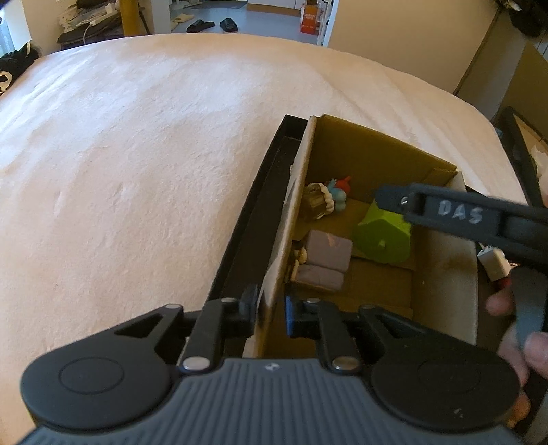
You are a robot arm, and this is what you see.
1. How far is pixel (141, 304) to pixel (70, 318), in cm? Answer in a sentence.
Pixel (70, 318) lies at a distance from pixel (141, 304) of about 8cm.
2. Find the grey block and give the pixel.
(326, 253)
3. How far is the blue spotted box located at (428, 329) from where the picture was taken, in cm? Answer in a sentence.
The camera can't see the blue spotted box from here.
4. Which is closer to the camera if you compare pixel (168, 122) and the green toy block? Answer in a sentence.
Between pixel (168, 122) and the green toy block, the one closer to the camera is the green toy block.
